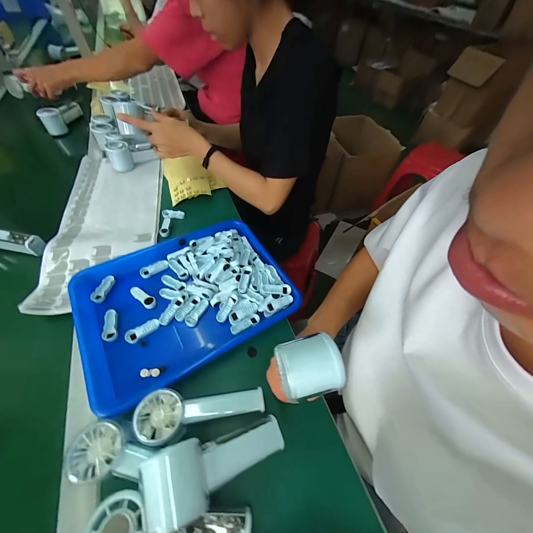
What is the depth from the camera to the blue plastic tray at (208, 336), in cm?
41.0
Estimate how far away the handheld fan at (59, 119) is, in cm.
70.4
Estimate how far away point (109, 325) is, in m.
0.363
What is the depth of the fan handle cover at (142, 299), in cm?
39.7
